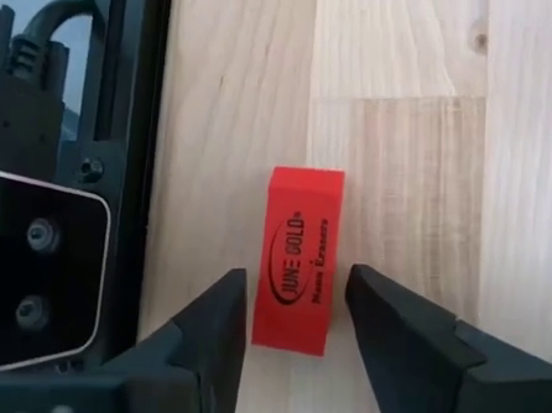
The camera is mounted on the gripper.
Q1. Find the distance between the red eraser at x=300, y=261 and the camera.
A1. 3.7 inches

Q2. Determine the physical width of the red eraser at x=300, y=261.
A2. 0.7 inches

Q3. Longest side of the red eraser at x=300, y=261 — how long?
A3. 1.6 inches

